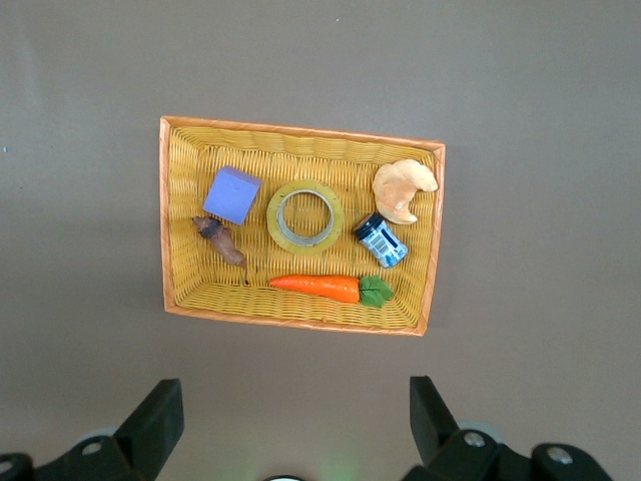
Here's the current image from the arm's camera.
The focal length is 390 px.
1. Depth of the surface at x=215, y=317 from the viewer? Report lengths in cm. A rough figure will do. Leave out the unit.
57
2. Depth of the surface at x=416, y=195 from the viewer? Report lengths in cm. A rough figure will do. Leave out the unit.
57
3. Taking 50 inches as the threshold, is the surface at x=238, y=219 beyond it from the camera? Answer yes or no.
No
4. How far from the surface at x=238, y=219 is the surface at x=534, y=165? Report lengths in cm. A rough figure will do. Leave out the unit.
46
